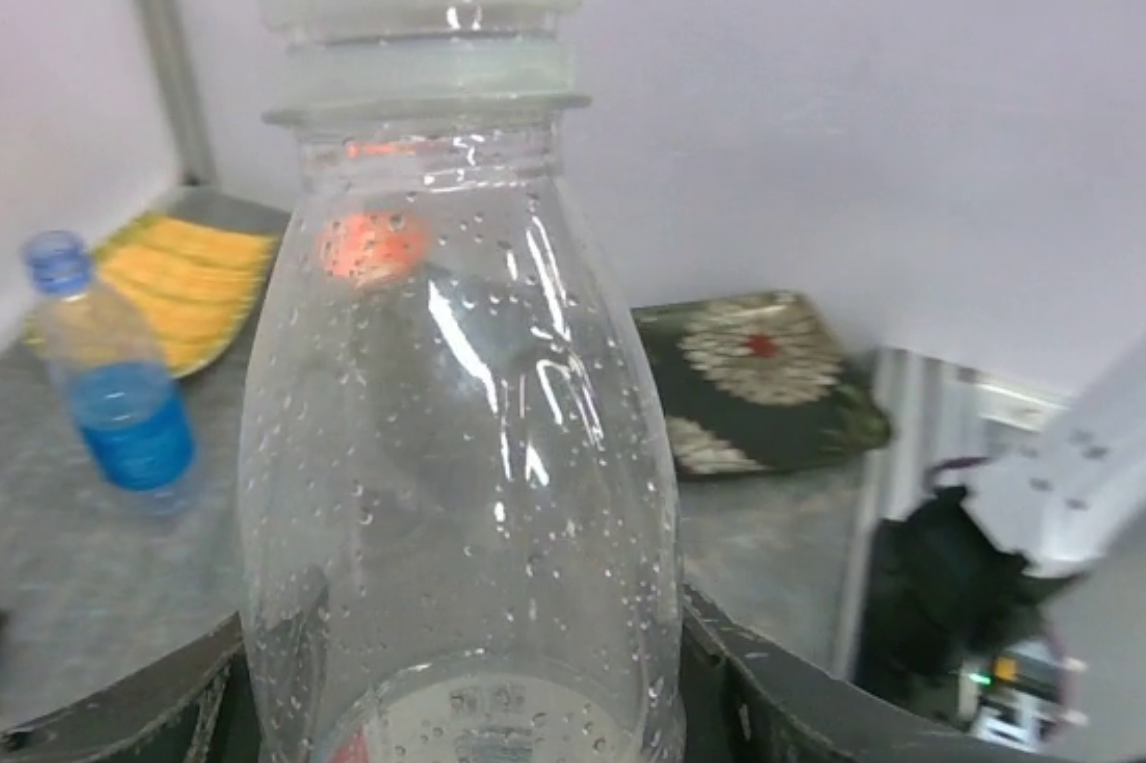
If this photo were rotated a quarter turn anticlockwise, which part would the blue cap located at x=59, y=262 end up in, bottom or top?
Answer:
bottom
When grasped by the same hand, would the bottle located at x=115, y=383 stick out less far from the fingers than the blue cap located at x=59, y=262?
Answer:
no
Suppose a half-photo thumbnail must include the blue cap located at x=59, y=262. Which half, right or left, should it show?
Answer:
left
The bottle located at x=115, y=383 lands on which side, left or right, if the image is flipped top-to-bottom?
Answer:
left
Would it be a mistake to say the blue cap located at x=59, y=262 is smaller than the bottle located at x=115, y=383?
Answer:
no
